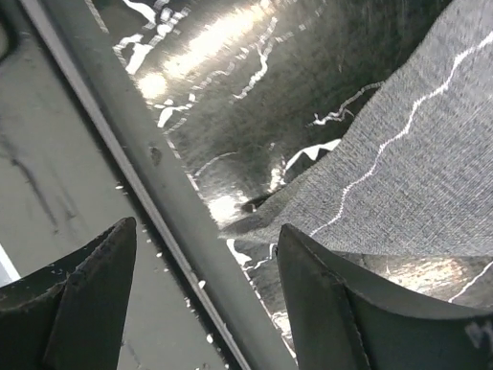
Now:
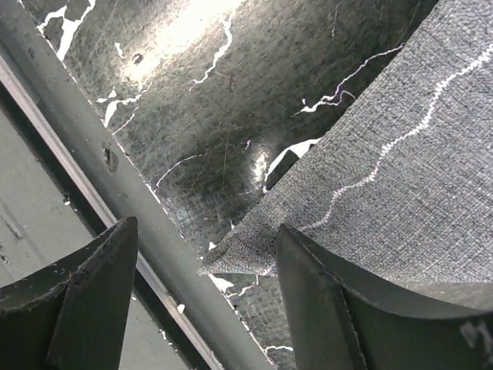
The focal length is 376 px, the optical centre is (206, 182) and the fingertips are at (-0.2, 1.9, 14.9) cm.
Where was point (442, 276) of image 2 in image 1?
[417, 250]
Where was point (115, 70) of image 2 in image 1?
[173, 84]
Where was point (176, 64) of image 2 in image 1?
[222, 83]
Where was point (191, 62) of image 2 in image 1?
[233, 82]
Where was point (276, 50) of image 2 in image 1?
[298, 78]
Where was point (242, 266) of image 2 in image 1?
[259, 243]
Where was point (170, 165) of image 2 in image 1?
[209, 159]
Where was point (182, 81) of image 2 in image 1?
[225, 96]
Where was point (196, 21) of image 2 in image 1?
[240, 53]
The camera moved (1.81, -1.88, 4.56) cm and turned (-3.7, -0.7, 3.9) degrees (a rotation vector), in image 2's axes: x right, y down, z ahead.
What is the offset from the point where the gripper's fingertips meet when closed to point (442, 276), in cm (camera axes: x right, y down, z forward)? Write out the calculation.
Same point in image 1: (417, 250)
Lens distortion: small
With the camera's turn undone = (417, 250) rotated by (3.7, 0.7, -3.9) degrees = (425, 211)
Shift in y = 211 - 276 = -65 px
Pixels from centre = 211 - 182 = 29 px
Depth = (focal length × move down - pixels from centre × move ahead) / shift = (376 × (-1.88) - 29 × 4.56) / (-65) = (-706.88 - 132.24) / (-65) = -839.12 / (-65) = 12.9 cm
Right of the camera = (x - centre x) × depth / focal length = (442 - 206) × 12.9 / 376 = 8.1 cm
Down from the camera = (y - centre y) × depth / focal length = (276 - 182) × 12.9 / 376 = 3.2 cm
From the fingertips = (right, down, depth) - fingertips = (8.1, 3.2, 12.9) - (-0.2, 1.9, 14.9) = (8.3, 1.3, -2.0) cm
If I closed now, would that point be between the fingertips? no
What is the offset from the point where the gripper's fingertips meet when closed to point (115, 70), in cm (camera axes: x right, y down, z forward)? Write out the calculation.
Same point in image 1: (173, 84)
Lens distortion: small
With the camera's turn undone = (173, 84) rotated by (3.7, 0.7, -3.9) degrees = (169, 60)
Shift in x = 169 - 115 = 54 px
Pixels from centre = 169 - 206 = -37 px
Depth = (focal length × move right - pixels from centre × move ahead) / shift = (376 × 1.81 - (-37) × 4.56) / 54 = (680.56 - (-168.72)) / 54 = 849.28 / 54 = 15.7 cm
Right of the camera = (x - centre x) × depth / focal length = (115 - 206) × 15.7 / 376 = -3.8 cm
Down from the camera = (y - centre y) × depth / focal length = (70 - 182) × 15.7 / 376 = -4.7 cm
From the fingertips = (right, down, depth) - fingertips = (-3.8, -4.7, 15.7) - (-0.2, 1.9, 14.9) = (-3.6, -6.6, 0.8) cm
If I closed now, would that point be between the fingertips? no
